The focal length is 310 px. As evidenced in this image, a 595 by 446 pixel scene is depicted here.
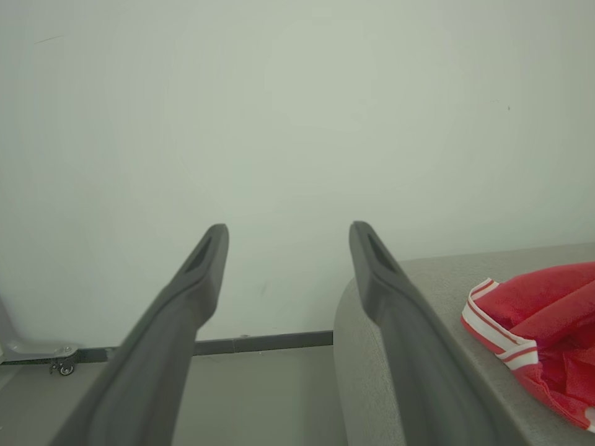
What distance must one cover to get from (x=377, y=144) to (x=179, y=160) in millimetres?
454

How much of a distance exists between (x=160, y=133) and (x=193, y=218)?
212mm

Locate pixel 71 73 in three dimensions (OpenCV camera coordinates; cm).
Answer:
(-49.6, -33.0, 62.4)

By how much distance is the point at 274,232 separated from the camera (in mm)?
764

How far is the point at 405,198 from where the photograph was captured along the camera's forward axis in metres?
0.754

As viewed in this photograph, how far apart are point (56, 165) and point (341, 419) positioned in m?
0.873

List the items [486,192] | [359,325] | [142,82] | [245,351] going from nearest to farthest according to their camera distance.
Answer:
[359,325]
[142,82]
[486,192]
[245,351]

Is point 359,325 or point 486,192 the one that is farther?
point 486,192

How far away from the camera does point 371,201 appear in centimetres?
75.2

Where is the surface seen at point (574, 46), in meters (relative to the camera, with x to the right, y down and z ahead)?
(0.577, -0.369, 0.659)

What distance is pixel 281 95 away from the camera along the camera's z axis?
665mm

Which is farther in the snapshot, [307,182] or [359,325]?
[307,182]

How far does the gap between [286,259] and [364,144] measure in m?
0.335

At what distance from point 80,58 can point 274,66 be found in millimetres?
421

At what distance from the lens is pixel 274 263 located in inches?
31.19

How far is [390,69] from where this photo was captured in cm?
65.9

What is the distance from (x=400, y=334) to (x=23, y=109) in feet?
2.991

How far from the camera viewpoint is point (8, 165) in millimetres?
676

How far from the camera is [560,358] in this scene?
27.2 centimetres

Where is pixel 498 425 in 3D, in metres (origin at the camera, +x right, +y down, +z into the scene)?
(0.034, 0.034, 0.053)

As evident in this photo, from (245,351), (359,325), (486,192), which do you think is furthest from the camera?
(245,351)

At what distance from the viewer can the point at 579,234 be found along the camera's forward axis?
805mm
